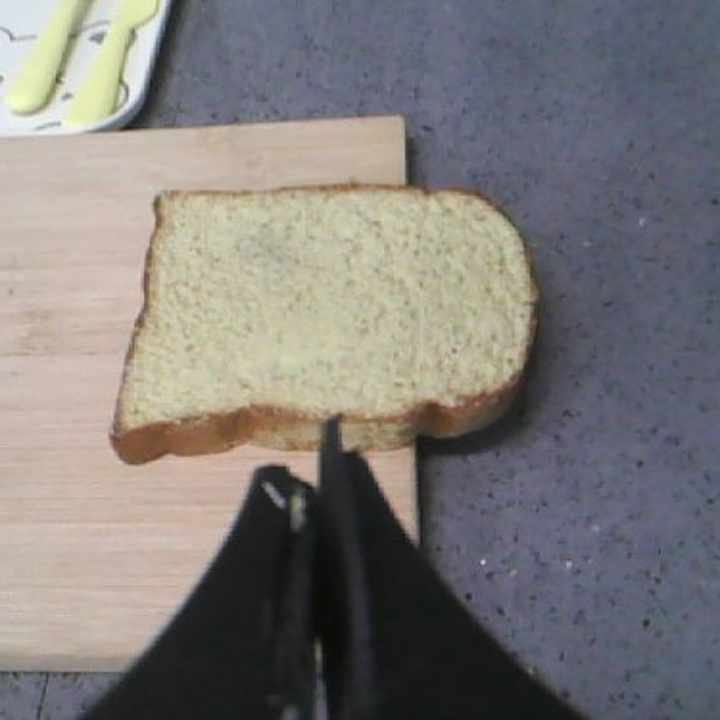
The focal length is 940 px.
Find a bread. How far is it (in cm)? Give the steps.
Location: (375, 306)
Opposite edges: (134, 328), (535, 311)
Apparent span = sqrt((535 - 134)**2 + (328 - 311)**2) = 401 px
Real span ~ 13.9 cm
Distance from the camera = focal length * real span / apparent span = 940 * 13.9 / 401 = 32.6 cm
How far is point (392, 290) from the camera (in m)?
0.329
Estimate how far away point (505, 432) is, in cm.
32.6
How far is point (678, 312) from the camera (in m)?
0.351
